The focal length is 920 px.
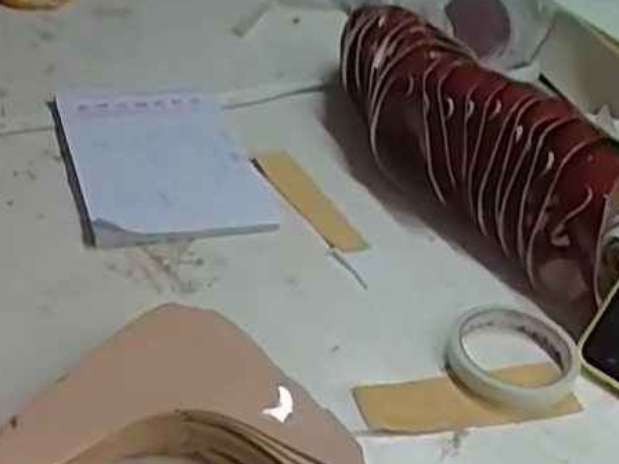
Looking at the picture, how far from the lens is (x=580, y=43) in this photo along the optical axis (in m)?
0.92

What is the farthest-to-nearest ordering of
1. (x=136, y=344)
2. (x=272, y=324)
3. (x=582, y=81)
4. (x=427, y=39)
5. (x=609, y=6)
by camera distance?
(x=609, y=6)
(x=582, y=81)
(x=427, y=39)
(x=272, y=324)
(x=136, y=344)

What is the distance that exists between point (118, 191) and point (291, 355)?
32.7cm

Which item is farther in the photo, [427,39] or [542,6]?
[542,6]

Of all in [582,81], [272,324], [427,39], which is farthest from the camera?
[582,81]

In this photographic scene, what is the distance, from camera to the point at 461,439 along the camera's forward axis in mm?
581

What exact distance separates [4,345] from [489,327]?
34.3cm

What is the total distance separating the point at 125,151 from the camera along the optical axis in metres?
0.86

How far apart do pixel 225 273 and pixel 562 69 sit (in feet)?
1.53

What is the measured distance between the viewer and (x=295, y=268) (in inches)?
27.44

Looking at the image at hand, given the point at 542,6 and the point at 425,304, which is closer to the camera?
the point at 425,304

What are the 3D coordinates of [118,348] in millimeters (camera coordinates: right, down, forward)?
(-113, 69, 550)

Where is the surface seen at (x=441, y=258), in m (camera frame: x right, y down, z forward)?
(0.104, 0.021, 0.730)

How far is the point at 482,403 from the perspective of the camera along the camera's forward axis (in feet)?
1.98

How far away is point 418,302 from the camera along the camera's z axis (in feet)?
2.33

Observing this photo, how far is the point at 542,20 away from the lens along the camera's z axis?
0.97m

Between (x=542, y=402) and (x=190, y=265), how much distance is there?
0.27 meters

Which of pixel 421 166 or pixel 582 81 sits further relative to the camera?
pixel 582 81

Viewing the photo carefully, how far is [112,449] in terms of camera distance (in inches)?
20.76

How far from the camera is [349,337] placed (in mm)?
694

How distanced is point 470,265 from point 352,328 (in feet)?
0.36

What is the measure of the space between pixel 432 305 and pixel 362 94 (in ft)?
0.65

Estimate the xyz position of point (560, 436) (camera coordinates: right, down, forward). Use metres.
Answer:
(0.163, 0.133, 0.594)
